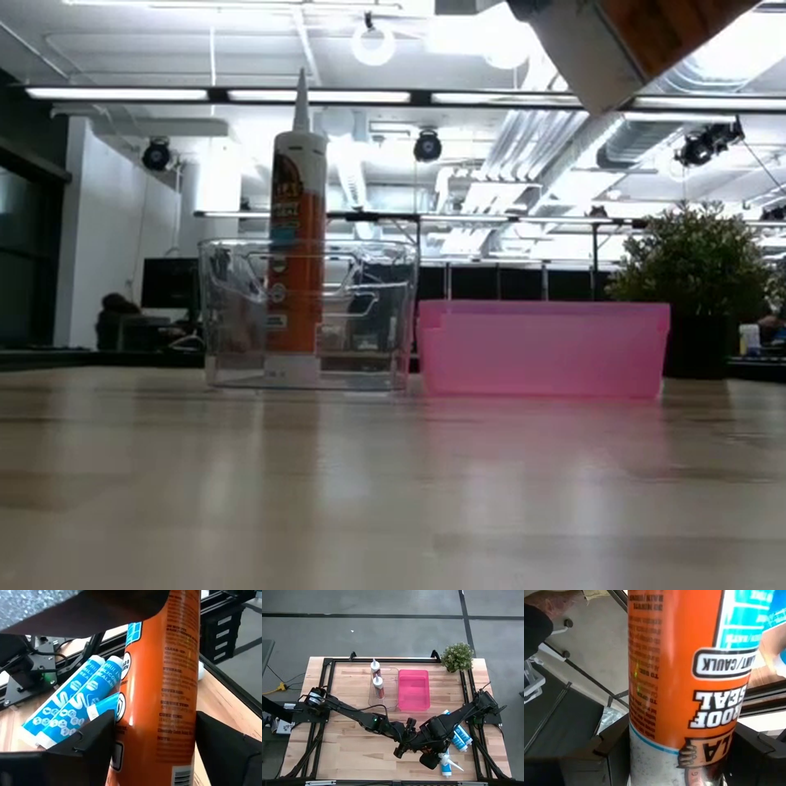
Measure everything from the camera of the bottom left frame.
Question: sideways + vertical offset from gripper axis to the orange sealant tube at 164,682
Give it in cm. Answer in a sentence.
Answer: For the TCP to aim directly at the orange sealant tube at 164,682, the required in-plane correction is 0 cm to the right and 3 cm up.

